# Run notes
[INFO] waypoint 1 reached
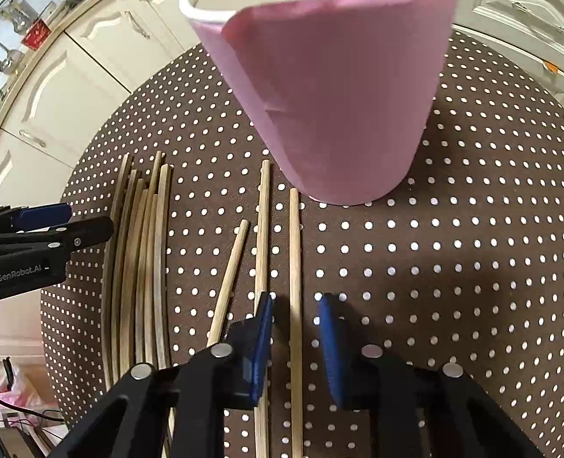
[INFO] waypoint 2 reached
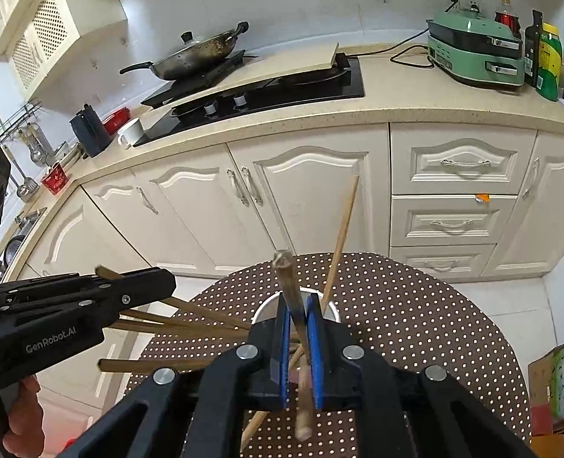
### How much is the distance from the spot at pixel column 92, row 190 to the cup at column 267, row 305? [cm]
108.3 centimeters.

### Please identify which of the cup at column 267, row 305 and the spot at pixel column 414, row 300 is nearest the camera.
The cup at column 267, row 305.

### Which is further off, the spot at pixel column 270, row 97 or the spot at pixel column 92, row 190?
The spot at pixel column 92, row 190.

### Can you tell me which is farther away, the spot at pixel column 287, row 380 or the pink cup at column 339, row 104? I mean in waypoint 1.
The spot at pixel column 287, row 380.

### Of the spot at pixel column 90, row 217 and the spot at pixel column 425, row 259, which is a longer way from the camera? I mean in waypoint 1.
The spot at pixel column 90, row 217.

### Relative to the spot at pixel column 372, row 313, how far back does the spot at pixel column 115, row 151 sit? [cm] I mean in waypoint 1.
8.5 centimeters.

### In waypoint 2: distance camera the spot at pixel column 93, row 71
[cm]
104.0 centimeters.

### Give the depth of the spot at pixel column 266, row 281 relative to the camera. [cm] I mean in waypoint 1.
13.3 centimeters.

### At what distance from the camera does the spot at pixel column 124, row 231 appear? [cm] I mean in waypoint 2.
111.8 centimeters.

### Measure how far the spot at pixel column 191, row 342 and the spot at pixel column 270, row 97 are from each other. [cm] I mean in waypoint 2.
61.3 centimeters.

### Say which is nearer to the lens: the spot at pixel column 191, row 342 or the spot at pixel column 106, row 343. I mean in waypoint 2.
The spot at pixel column 191, row 342.

